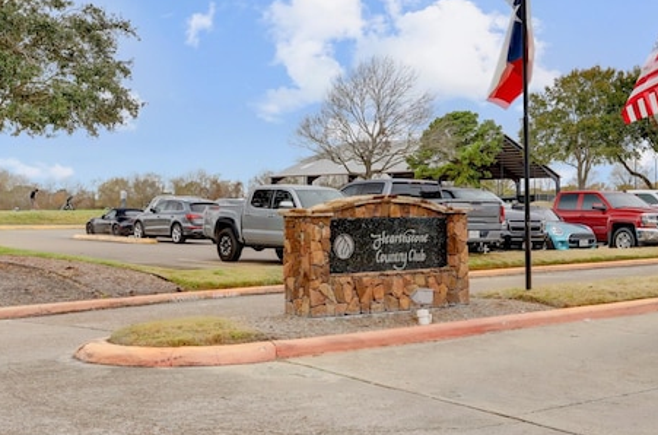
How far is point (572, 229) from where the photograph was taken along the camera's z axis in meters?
23.5

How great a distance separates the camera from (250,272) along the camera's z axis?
51.7ft

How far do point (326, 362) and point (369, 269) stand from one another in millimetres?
2358

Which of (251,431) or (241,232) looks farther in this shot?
(241,232)

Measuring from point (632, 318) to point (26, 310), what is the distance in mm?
8553

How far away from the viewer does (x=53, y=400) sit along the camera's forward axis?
254 inches

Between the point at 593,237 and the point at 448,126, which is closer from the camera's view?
the point at 593,237

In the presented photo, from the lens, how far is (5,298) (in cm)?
1291

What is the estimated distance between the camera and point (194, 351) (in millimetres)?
8031

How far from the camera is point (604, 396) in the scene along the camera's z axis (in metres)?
6.57

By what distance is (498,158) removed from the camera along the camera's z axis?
185ft

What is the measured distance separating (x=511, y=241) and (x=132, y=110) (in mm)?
17633

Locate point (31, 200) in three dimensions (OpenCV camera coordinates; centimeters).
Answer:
(-2396, -136, 6759)

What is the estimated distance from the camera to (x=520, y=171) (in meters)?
57.9

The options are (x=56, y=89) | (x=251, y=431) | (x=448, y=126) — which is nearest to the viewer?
(x=251, y=431)

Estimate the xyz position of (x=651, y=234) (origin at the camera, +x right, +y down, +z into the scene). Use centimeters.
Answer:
(950, 50, 2407)

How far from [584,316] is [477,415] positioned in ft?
18.2

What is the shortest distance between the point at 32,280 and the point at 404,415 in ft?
32.3

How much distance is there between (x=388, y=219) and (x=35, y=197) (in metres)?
62.0

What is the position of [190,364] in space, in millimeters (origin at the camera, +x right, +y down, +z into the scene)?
(-1315, 1393, 7927)

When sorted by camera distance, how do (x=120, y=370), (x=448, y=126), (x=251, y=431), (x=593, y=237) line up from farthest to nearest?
(x=448, y=126), (x=593, y=237), (x=120, y=370), (x=251, y=431)

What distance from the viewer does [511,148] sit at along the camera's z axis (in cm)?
5403
